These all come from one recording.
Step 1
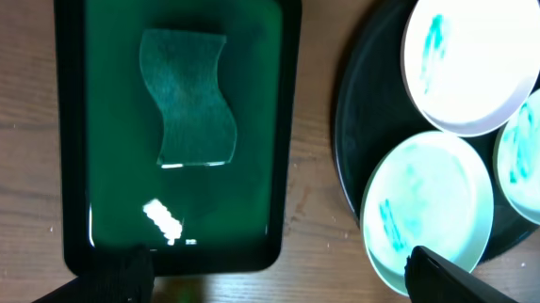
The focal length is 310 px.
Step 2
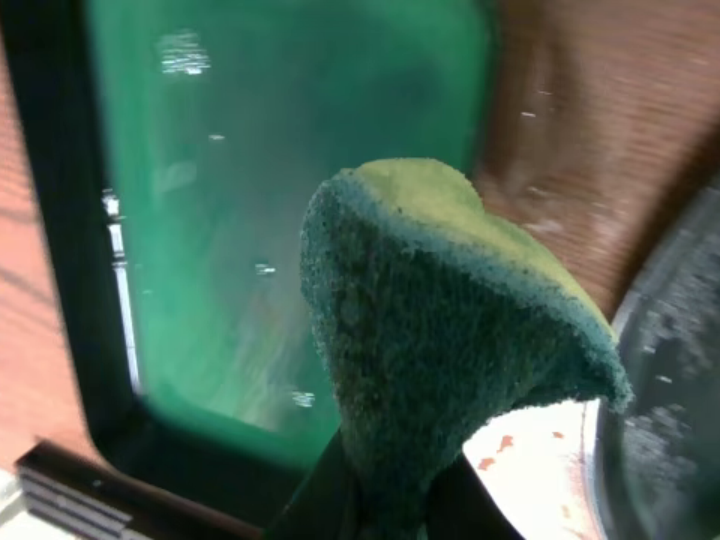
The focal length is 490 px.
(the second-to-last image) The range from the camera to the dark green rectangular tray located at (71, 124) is 25.5 cm.
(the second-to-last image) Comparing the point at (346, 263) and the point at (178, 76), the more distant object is the point at (346, 263).
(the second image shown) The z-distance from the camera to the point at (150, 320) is 27.8 cm.
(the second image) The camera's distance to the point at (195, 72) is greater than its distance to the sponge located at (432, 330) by 14.5 cm.
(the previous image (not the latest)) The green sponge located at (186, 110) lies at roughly 26.6 cm from the camera.
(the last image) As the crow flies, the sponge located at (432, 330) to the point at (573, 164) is 13.7 cm.
